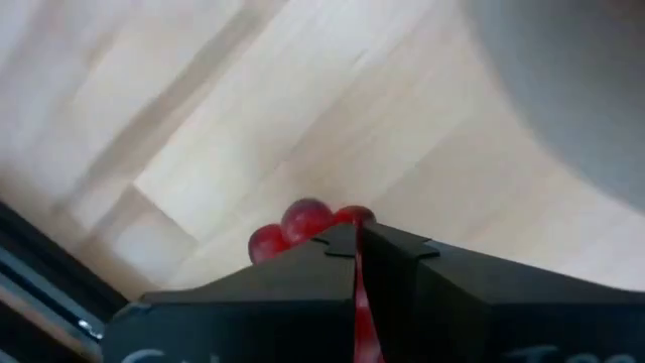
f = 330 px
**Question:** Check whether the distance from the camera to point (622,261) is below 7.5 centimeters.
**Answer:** No.

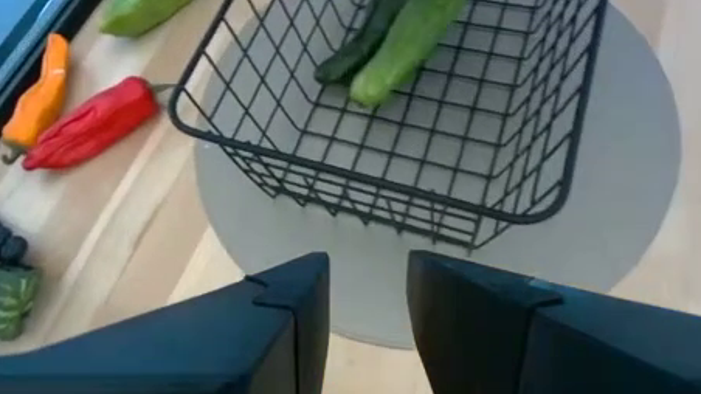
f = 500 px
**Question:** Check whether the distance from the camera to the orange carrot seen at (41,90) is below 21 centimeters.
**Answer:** No.

